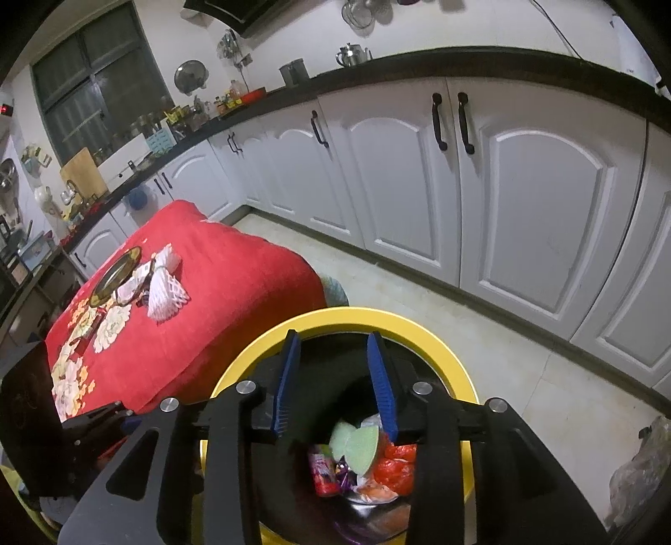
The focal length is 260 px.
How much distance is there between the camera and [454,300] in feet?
2.66

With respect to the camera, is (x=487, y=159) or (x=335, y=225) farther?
(x=335, y=225)

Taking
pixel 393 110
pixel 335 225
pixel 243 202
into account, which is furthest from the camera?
pixel 243 202

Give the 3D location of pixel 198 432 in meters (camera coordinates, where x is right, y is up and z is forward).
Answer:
(-0.045, -0.053, 0.066)

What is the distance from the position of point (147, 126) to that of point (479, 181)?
2.35 meters

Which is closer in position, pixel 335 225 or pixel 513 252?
pixel 513 252

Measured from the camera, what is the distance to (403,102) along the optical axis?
44.3 centimetres

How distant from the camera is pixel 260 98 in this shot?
3.225ft

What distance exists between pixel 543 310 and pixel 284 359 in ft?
2.23

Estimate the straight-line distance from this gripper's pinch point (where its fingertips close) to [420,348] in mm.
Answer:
124

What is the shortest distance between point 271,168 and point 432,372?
111.2 cm

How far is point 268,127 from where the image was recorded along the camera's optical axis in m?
0.87

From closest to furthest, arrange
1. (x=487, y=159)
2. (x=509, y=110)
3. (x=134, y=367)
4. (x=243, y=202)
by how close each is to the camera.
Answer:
(x=134, y=367) < (x=509, y=110) < (x=487, y=159) < (x=243, y=202)

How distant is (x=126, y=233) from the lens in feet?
4.13

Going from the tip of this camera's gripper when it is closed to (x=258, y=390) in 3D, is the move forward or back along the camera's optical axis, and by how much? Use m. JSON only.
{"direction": "back", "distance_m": 0.051}

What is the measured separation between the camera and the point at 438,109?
1.301ft

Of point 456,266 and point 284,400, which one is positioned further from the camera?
point 456,266

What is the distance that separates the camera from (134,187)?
3.957ft

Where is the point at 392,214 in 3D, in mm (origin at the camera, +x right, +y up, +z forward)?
(176, 180, 740)

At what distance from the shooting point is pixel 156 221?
0.58 m

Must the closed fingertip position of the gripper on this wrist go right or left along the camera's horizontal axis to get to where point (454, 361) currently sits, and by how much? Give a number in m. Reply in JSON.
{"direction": "right", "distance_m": 0.102}

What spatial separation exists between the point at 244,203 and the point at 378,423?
178.1 cm

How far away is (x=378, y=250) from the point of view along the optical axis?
3.013 feet

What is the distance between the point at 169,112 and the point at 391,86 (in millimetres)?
2056

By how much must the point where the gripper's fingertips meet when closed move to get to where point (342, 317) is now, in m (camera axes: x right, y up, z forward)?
(0.008, -0.009, 0.142)

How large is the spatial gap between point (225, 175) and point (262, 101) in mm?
969

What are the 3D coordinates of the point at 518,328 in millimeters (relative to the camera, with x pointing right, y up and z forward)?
(577, -168, 639)
